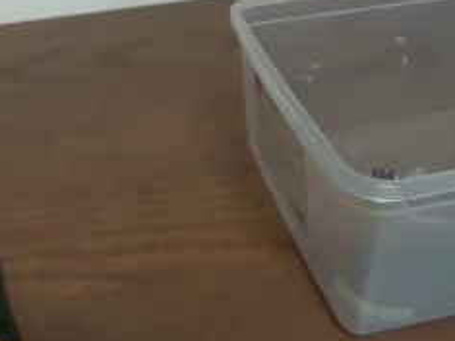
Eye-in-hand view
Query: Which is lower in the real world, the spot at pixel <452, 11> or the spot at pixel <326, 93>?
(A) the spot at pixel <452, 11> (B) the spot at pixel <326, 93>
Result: B
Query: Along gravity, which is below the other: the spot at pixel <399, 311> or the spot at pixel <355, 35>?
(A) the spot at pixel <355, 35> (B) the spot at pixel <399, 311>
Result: B
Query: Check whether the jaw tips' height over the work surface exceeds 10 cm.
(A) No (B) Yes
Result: B
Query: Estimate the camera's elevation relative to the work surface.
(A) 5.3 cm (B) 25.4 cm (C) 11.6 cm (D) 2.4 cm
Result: B
